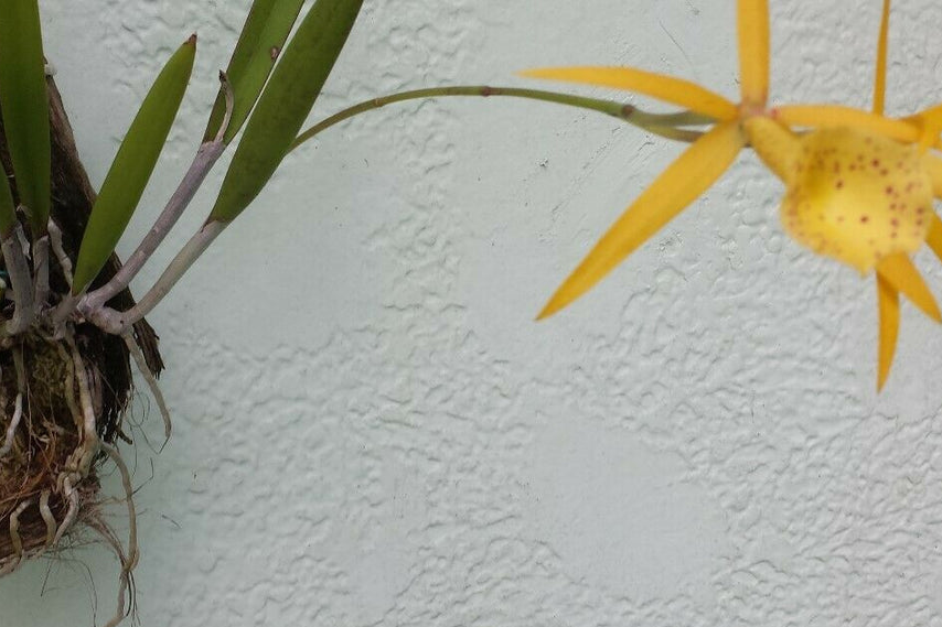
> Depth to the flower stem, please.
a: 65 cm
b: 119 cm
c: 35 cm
c
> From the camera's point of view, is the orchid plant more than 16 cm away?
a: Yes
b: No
a
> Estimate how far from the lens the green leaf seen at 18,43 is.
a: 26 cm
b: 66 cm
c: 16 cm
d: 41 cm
d
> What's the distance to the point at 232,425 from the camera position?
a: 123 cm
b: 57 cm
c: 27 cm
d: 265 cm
b
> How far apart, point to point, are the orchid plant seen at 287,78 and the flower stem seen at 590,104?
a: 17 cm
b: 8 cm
b
